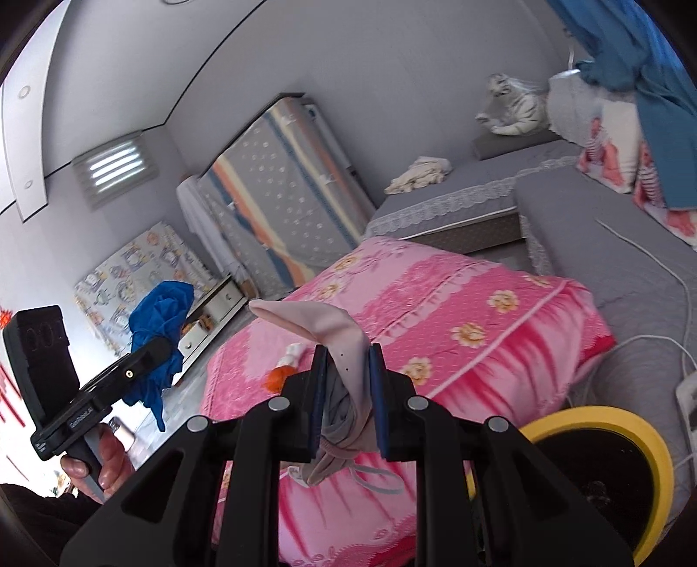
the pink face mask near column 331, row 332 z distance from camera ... 4.8 inches
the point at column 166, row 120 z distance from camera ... 108.2 inches
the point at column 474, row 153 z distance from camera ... 74.6 inches
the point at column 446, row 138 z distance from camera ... 75.8 inches
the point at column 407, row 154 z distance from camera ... 84.4 inches
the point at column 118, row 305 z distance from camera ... 81.3 inches
